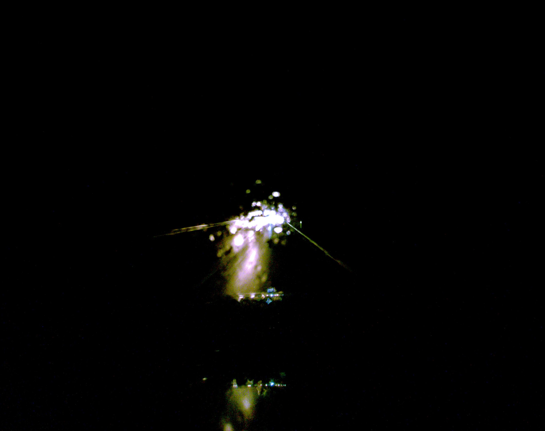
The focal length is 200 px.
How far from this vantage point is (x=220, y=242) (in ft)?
37.2

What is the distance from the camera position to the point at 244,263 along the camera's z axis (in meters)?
6.49

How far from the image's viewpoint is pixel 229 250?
8.61 m

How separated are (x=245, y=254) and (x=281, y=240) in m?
4.74

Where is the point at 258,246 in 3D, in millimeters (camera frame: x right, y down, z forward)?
(-833, 1522, 9786)

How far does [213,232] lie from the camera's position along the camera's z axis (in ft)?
64.8

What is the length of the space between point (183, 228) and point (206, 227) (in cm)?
457

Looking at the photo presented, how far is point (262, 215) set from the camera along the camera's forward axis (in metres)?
49.9

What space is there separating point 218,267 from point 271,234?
396 inches

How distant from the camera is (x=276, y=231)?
1890cm

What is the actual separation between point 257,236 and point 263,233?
7.15 ft

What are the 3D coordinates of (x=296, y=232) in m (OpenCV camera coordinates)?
(1.78, 1.57, 18.15)

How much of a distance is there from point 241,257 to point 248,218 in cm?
1516

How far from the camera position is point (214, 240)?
11894 millimetres

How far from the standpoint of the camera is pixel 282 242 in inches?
436

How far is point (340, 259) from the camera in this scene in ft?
21.7

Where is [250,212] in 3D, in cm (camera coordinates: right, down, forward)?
(-279, -19, 2228)
